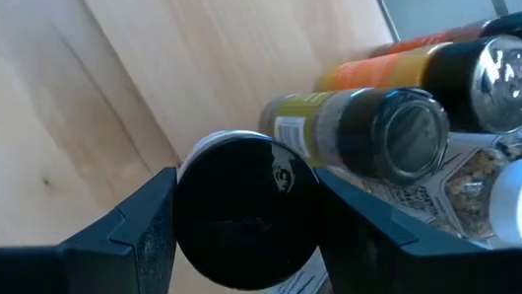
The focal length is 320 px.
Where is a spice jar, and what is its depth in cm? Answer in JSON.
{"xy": [367, 131], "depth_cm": 13.4}
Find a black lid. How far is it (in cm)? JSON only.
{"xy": [244, 218], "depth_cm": 8.9}
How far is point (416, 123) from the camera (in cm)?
13.4
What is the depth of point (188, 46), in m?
0.211
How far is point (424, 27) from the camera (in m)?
1.348
